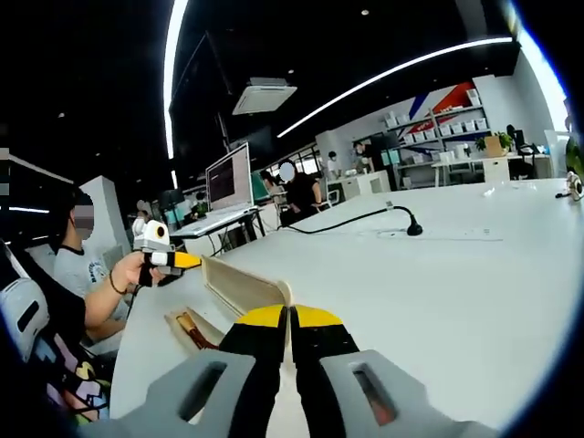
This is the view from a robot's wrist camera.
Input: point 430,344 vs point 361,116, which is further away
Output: point 361,116
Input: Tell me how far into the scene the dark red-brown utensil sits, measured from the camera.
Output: 0.23 metres
